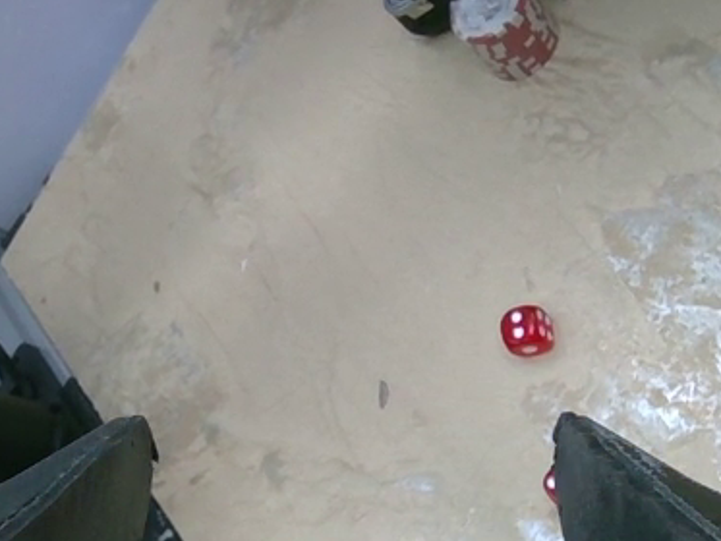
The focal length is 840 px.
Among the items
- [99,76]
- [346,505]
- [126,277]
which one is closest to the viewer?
[346,505]

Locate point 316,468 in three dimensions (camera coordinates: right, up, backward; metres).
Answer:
(-0.023, -0.102, -0.425)

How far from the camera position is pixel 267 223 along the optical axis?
1.707ft

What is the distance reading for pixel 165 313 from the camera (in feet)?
1.815

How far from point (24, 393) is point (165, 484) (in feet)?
0.545

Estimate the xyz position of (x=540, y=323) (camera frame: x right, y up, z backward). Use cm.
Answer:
(7.7, -2.3, -36.1)

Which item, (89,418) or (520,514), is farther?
(89,418)

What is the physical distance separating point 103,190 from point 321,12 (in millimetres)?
228

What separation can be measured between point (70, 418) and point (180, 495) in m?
0.126

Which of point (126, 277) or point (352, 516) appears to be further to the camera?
point (126, 277)

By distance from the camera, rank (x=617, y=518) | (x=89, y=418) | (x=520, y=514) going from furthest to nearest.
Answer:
(x=89, y=418) > (x=520, y=514) > (x=617, y=518)

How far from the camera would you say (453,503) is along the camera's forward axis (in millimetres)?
370

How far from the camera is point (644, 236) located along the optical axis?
1.183 feet

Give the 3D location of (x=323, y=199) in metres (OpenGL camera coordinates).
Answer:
(-0.022, 0.040, -0.495)

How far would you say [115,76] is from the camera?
2.347 feet

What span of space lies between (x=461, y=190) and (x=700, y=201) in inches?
4.83

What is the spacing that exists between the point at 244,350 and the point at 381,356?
103 millimetres

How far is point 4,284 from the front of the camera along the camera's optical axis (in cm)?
69.8

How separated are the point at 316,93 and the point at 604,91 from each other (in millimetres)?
198

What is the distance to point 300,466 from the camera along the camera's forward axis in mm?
432

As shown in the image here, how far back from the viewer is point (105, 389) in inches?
22.26

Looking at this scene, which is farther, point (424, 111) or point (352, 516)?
point (424, 111)

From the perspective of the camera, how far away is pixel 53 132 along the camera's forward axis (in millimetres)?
772
